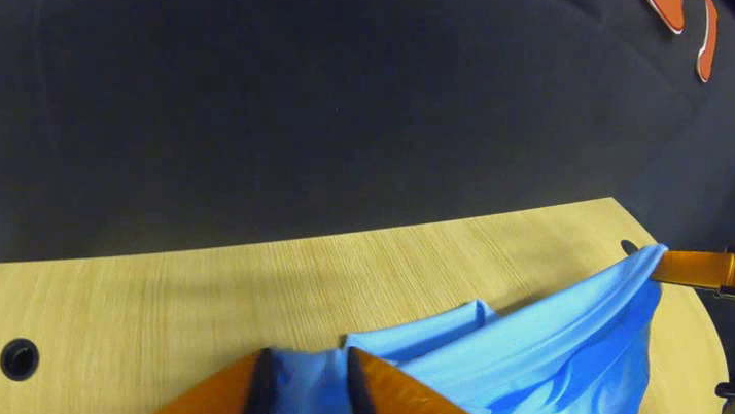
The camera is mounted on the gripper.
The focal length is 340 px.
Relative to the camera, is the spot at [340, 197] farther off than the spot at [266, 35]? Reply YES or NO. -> YES
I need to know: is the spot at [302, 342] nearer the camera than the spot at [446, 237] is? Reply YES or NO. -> YES
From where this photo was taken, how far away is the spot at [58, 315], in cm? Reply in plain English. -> About 19.3 centimeters.
